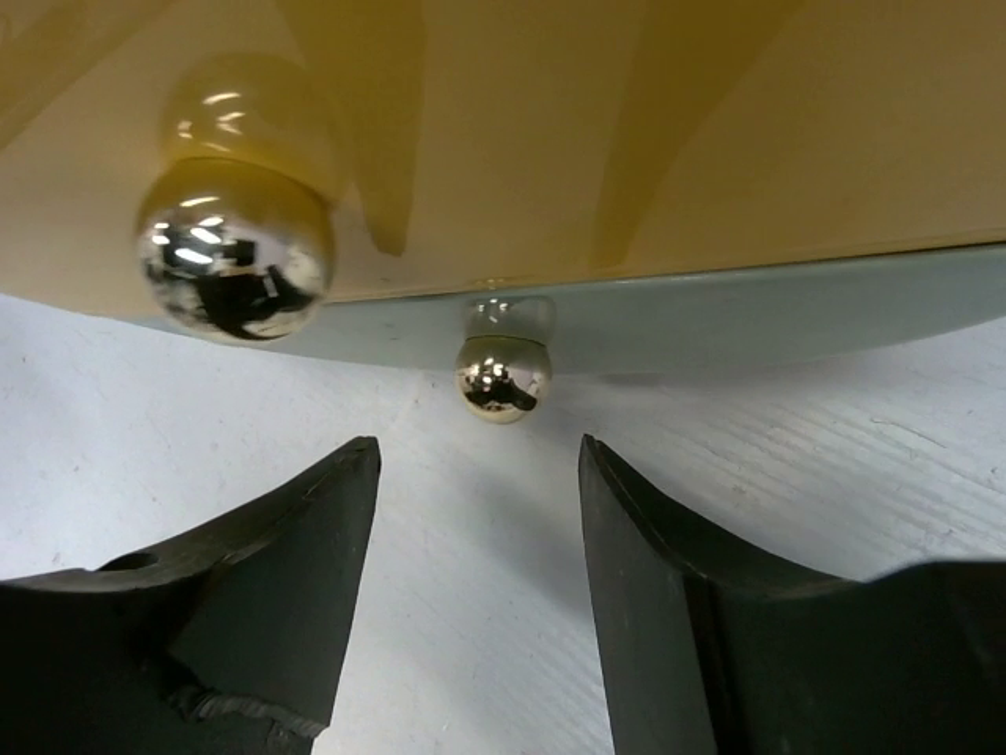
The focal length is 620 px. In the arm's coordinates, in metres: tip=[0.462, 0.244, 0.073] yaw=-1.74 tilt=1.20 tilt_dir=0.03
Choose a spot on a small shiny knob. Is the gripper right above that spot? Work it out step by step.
Small shiny knob: pixel (503, 378)
Spot straight below the gripper: (558, 478)
Offset right in the image ≈ 0.014 m (measured in the arm's xy plane; from this camera angle, the point appears left of the landing spot)
Offset up in the image ≈ 0.014 m
Image right, in the arm's axes = (cos(yaw), sin(yaw)) = (cos(-1.74), sin(-1.74)) = (-0.168, -0.986)
Image up, in the arm's axes = (-sin(yaw), cos(yaw)) = (0.986, -0.168)
Move = offset right * image right + offset up * image up = 0.014 * (-0.168, -0.986) + 0.014 * (0.986, -0.168) = (0.011, -0.016) m
Goal = tip + move = (0.462, 0.244) + (0.011, -0.016) = (0.473, 0.228) m
Length of the move = sqrt(0.011^2 + (-0.016)^2) = 0.019 m
Lined up (within 0.02 m)? 0.019 < 0.02, so yes
